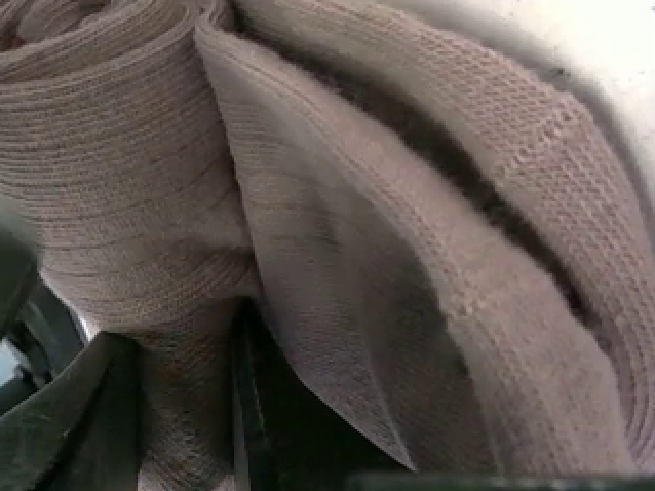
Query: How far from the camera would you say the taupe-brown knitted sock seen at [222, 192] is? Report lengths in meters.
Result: 0.117 m
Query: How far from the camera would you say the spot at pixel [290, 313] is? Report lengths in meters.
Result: 0.121 m
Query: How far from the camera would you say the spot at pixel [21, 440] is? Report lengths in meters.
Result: 0.083 m
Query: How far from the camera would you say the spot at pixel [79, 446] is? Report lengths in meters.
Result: 0.083 m
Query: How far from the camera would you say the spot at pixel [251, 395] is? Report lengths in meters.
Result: 0.102 m
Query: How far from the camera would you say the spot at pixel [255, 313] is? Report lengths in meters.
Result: 0.135 m
